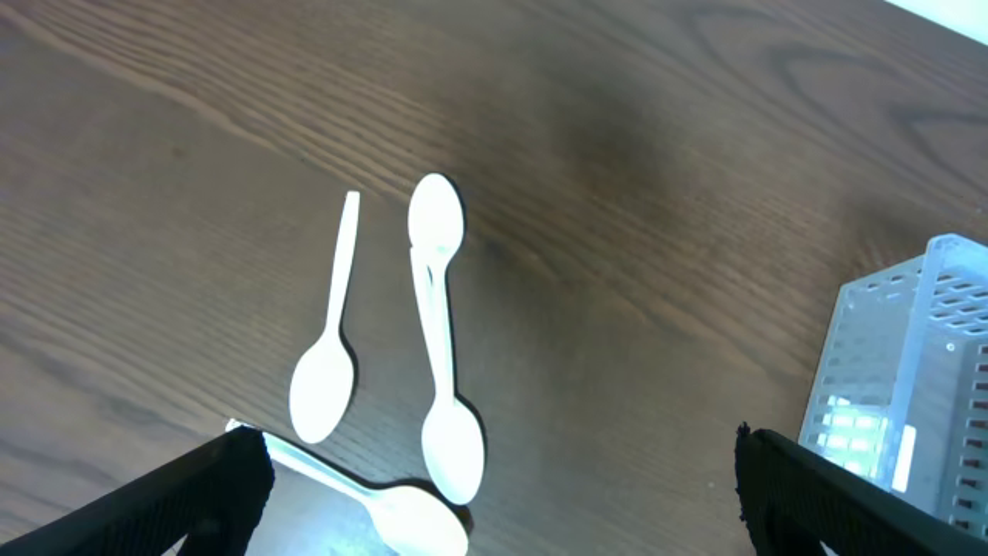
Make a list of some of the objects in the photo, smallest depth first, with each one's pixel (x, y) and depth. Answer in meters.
- white plastic basket: [899, 399]; 0.272 m
- white plastic spoon: [408, 519]; 0.311 m
- white plastic spoon: [453, 439]; 0.322 m
- white plastic spoon: [321, 379]; 0.324 m

